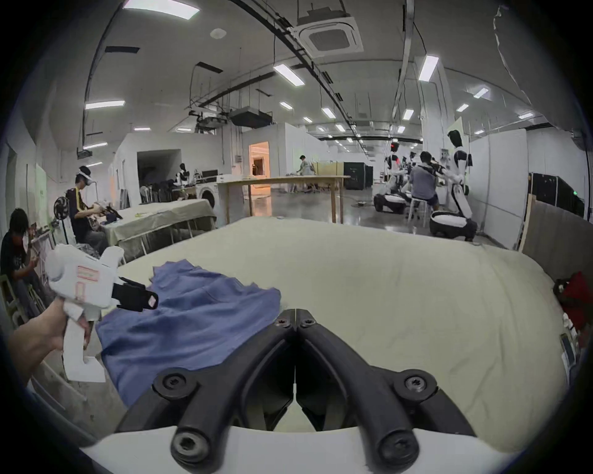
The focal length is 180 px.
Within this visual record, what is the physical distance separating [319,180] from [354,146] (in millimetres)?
6709

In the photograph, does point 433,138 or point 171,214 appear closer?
point 171,214

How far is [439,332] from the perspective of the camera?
0.824 feet

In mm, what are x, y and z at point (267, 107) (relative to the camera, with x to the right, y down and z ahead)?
(-1349, -6020, 6614)

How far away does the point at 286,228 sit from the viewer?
1.002 m

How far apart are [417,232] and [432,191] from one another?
0.772m

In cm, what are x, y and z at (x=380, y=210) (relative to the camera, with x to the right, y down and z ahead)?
(177.7, -56.2, 342.0)

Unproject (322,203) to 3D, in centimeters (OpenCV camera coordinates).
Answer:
(73.7, -95.0, 490.4)

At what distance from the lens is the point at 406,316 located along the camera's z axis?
0.319m

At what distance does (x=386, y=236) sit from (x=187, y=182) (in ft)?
19.526

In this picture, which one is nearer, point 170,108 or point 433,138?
point 433,138

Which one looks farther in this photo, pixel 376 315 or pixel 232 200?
pixel 232 200

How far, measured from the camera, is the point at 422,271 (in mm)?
488

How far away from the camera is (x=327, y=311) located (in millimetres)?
368

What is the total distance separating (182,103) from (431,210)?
8.939 m

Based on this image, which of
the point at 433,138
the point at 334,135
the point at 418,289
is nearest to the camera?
the point at 418,289

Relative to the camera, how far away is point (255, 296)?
388 millimetres

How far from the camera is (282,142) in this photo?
649.0cm

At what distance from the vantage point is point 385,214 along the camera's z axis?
129.49 inches

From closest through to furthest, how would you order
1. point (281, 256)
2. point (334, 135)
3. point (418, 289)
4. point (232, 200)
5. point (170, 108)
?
point (418, 289) < point (281, 256) < point (232, 200) < point (170, 108) < point (334, 135)

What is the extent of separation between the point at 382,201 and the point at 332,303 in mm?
3480

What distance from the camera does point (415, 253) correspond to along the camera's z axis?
0.616m

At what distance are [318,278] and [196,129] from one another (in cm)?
836.1
